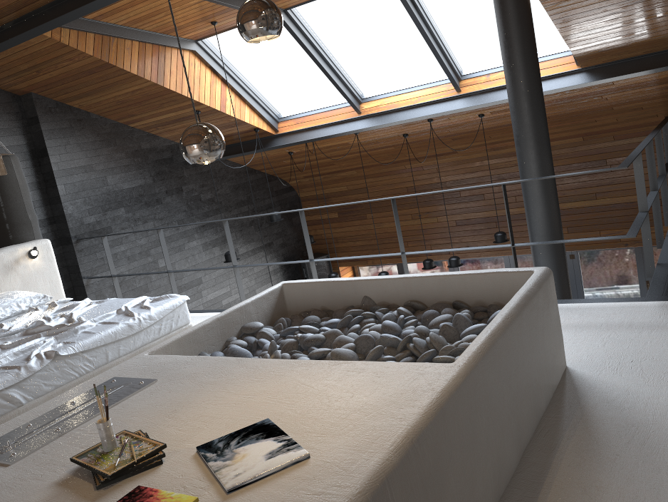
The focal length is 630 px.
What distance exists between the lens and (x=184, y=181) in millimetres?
8928

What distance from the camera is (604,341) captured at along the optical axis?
3.74 meters

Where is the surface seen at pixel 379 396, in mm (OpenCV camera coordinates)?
(160, 506, 2205)

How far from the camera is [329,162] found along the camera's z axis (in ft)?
32.3

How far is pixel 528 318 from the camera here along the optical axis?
9.68ft

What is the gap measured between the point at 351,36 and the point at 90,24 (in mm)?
2683

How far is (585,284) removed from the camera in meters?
9.53

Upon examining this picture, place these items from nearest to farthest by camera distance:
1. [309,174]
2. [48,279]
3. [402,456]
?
[402,456] < [48,279] < [309,174]

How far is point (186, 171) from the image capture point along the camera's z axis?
8969mm

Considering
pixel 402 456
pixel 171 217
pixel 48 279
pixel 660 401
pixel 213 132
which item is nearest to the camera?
pixel 402 456

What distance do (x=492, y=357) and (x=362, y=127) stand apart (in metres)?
5.61

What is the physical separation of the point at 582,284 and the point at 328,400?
8.20 meters

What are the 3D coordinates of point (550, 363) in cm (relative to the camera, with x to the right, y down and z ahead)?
(110, 57, 322)

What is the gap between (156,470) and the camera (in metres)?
2.01

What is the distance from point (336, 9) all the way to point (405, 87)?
1.34 m

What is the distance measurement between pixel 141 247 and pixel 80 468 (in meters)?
6.35

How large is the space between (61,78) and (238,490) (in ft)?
20.0

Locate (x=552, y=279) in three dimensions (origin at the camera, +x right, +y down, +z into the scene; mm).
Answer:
(1180, 151, 3402)

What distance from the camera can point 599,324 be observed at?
401 cm

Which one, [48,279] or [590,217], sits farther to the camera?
[590,217]

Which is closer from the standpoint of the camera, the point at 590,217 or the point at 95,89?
the point at 95,89

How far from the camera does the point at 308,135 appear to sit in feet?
27.1

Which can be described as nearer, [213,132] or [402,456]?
[402,456]
